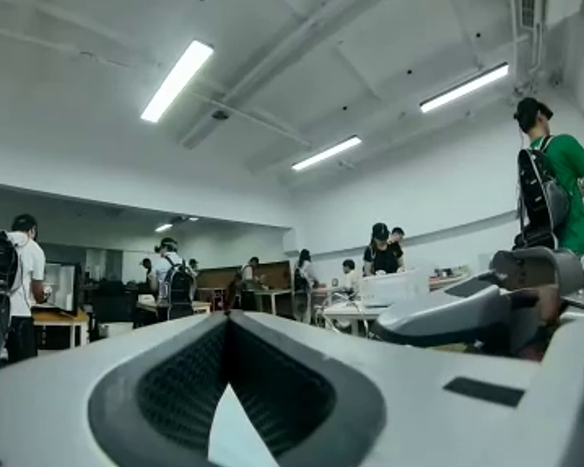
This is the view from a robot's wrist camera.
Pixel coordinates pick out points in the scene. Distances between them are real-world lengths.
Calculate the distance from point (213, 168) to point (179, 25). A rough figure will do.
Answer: 8 ft
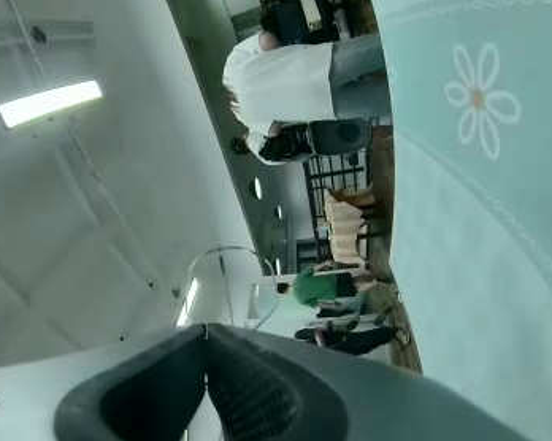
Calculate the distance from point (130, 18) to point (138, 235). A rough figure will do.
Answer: 11 ft
